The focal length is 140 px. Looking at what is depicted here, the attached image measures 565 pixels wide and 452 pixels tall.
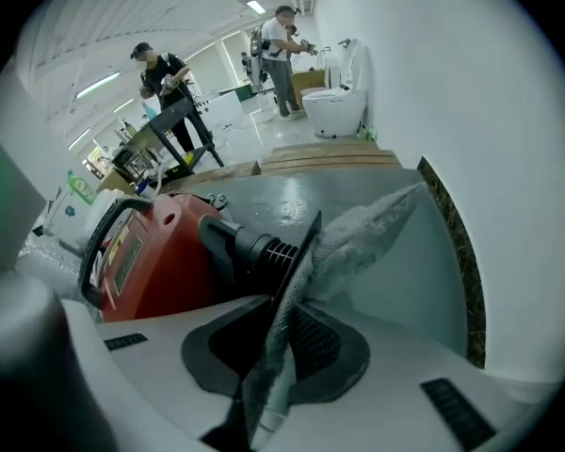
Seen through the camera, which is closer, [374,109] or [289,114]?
[374,109]

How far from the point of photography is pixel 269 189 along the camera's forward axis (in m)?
0.689

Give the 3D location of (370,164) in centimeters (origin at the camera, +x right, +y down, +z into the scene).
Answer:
(57.2, -39.9, 80.1)

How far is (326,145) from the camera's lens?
1.145m

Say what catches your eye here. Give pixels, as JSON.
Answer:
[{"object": "white wall", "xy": [467, 98]}, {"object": "round red vacuum cleaner", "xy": [155, 262]}, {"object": "black ribbed inlet tube", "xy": [258, 250]}]

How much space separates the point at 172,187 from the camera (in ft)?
3.464

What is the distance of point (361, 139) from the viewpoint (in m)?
1.231

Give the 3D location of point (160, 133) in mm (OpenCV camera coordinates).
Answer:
(-874, -672, 720)

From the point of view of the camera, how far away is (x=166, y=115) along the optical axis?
0.724 meters

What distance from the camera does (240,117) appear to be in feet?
8.867

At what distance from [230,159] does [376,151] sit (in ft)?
5.155

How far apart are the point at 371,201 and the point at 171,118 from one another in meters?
1.459

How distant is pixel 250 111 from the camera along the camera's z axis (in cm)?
281.6

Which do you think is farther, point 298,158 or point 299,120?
point 299,120

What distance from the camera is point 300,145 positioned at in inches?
48.74

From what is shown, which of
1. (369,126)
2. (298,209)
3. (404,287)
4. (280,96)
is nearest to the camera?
(404,287)

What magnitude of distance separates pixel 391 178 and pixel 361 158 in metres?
0.354

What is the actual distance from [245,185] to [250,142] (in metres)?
1.375
